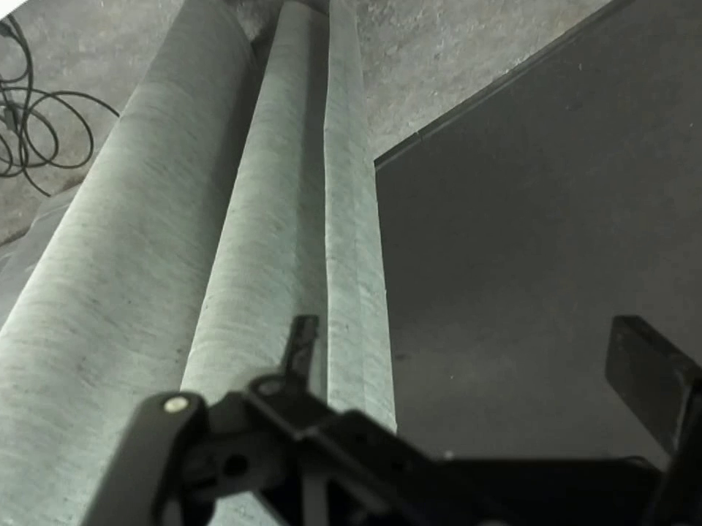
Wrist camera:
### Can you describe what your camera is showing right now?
I see long, pale grey-green folds or rolls of material beside a flat dark surface on a rough grey floor, with my black gripper in the foreground.

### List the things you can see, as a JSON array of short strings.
["pale grey-green folds or rolls of material", "flat dark surface", "rough grey floor", "coiled black cable", "black gripper"]

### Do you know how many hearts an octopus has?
An octopus has three hearts.

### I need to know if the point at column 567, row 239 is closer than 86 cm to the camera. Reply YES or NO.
NO

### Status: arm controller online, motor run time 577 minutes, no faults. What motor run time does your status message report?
My status message reports a motor run time of 577 minutes.

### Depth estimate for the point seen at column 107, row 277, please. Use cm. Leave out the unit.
53

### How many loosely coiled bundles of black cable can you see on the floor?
I can see one loosely coiled bundle of black cable.

